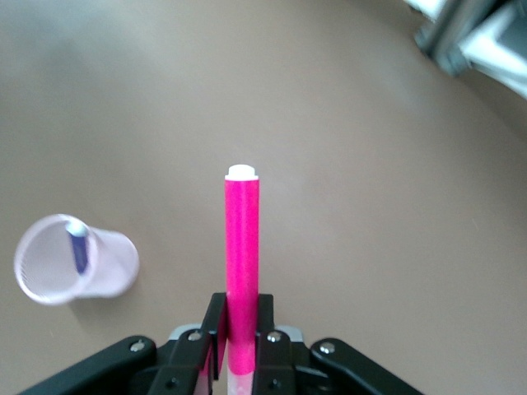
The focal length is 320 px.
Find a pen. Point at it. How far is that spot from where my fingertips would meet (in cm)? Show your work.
Where the fingertips would meet: pixel (244, 314), depth ≈ 16.4 cm
Pen: pixel (242, 256), depth ≈ 13.8 cm
Forward = object depth − fingertip depth = 13.8 − 16.4 = -2.6 cm
Right of the fingertips ≈ 0.1 cm
Down from the fingertips ≈ -3.5 cm
Straight-line distance = √(forward² + right² + down²) = √((-2.6)² + 0.1² + (-3.5)²) = 4.4 cm
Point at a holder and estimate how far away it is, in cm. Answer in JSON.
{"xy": [115, 267], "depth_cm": 38.5}
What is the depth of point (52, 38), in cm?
52.6
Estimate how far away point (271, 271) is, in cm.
39.7
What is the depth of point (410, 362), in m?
0.36
